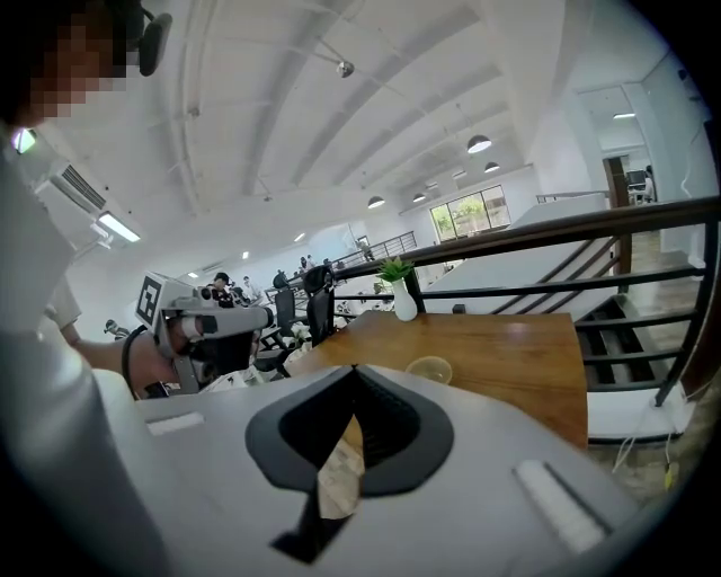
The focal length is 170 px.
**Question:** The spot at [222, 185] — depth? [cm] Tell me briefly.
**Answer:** Roughly 298cm from the viewpoint.

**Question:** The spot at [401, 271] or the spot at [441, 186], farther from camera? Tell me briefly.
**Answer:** Farther: the spot at [441, 186]

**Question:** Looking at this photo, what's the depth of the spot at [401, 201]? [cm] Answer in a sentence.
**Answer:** That's 649cm.

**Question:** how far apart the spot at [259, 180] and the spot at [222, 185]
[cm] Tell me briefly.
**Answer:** approx 90cm

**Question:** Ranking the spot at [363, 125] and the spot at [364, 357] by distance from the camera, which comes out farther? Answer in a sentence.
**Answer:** The spot at [363, 125], it's more distant.

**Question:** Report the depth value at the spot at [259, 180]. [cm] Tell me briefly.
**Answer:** Roughly 351cm.

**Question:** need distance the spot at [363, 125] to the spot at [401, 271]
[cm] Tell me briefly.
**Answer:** Somewhere around 414cm.

